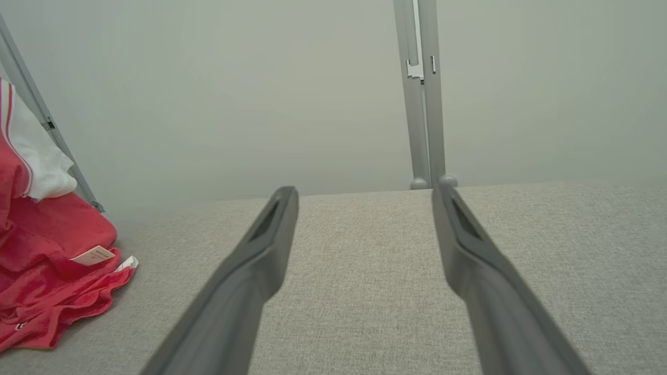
Which of the point at [403, 125] or the point at [386, 240] is the shorter distance from the camera?
The point at [386, 240] is in front.
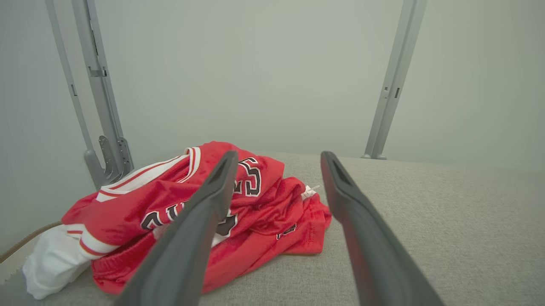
Which of the garment @ [255, 221] or the point at [66, 200] is the shorter distance from the camera?
The garment @ [255, 221] is in front.
